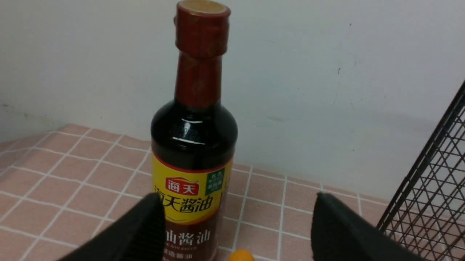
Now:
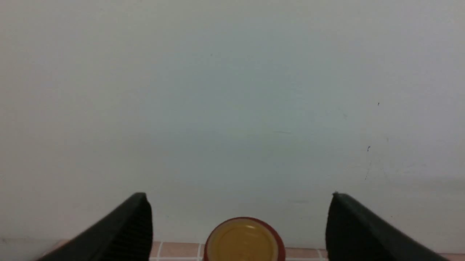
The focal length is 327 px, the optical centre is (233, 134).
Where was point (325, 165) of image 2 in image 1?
[301, 83]
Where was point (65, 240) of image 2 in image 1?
[76, 123]
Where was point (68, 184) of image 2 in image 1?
[91, 64]
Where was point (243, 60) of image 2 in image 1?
out of view
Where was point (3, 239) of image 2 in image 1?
[25, 113]
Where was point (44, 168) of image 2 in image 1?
[75, 43]
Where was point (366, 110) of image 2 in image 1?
[340, 29]
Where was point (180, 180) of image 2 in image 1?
hidden
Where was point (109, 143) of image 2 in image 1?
[131, 27]
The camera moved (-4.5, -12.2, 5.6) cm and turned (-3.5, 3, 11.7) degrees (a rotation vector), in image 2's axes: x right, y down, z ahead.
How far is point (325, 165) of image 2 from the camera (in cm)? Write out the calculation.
In image 1: (301, 83)
Lens distortion: small
Without the rotation = (301, 83) rotated by (3.5, -3, -11.7) degrees = (270, 52)
Disparity in y = 52 − 165 = -113 px
Pixels from centre = 52 − 134 = -82 px
Depth = (focal length × move down − pixels from centre × move ahead) ÷ disparity = (327 × (-12.2) − (-82) × 5.6) ÷ (-113) = (-3989.4 − (-459.2)) ÷ (-113) = -3530.2 ÷ (-113) = 31.2 cm
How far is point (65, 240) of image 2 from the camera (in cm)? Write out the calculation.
In image 1: (76, 123)
Lens distortion: small
Without the rotation = (76, 123) rotated by (3.5, -3, -11.7) degrees = (53, 137)
Disparity in y = 137 − 240 = -103 px
Pixels from centre = 137 − 134 = 3 px
Depth = (focal length × move down − pixels from centre × move ahead) ÷ disparity = (327 × (-12.2) − 3 × 5.6) ÷ (-103) = (-3989.4 − 16.8) ÷ (-103) = -4006.2 ÷ (-103) = 38.9 cm
